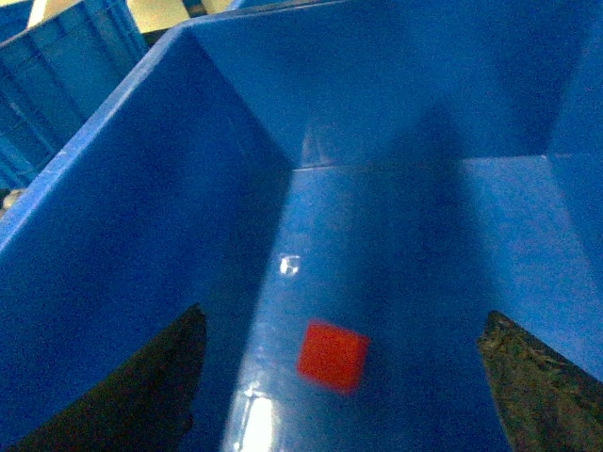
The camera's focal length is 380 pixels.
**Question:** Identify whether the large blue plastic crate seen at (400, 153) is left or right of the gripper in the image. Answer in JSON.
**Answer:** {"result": "right"}

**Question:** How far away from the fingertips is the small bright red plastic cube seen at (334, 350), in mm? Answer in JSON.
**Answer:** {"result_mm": 169}

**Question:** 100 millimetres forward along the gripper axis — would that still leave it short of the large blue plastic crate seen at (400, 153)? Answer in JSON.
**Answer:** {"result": true}

